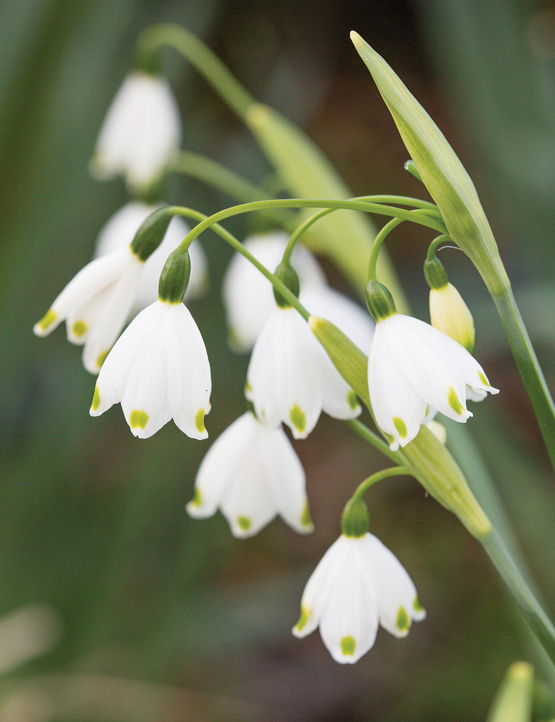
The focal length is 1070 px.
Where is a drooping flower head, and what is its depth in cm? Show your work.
Pixel: (415, 371)
Endpoints: (369, 284), (454, 420)
Span in pixels = √((454 - 369)² + (420 - 284)²) = 160 px
Actual span ≈ 2.0 cm
Depth = focal length × actual span / span in pixels = 1070 × 2.0 / 160 = 13.4 cm
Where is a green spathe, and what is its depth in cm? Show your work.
Pixel: (439, 170)
Endpoints: (353, 31), (504, 287)
Span in pixels = √((504 - 353)² + (287 - 31)²) = 297 px
Actual span ≈ 3.7 cm
Depth = focal length × actual span / span in pixels = 1070 × 3.7 / 297 = 13.3 cm
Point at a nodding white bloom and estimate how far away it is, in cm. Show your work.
Pixel: (158, 373)
Endpoints: (148, 437), (167, 302)
Span in pixels = √((167 - 148)² + (437 - 302)²) = 136 px
Actual span ≈ 1.7 cm
Depth = focal length × actual span / span in pixels = 1070 × 1.7 / 136 = 13.4 cm
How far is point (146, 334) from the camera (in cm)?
13.7
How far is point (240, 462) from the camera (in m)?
0.168
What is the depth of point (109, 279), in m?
0.158
